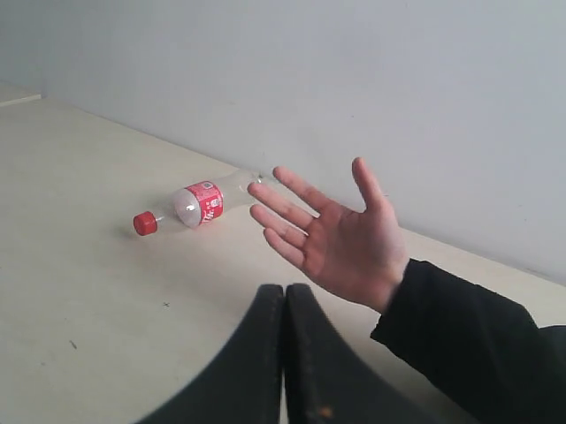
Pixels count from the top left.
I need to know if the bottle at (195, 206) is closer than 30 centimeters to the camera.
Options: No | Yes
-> No
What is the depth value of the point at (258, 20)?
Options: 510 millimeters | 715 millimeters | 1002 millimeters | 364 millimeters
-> 715 millimeters
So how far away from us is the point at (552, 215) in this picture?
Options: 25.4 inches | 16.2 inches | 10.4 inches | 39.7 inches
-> 25.4 inches
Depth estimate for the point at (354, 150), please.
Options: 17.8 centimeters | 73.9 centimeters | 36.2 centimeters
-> 73.9 centimeters
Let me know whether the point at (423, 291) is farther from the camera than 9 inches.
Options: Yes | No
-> Yes
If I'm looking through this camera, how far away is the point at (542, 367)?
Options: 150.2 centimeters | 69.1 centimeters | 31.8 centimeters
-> 31.8 centimeters
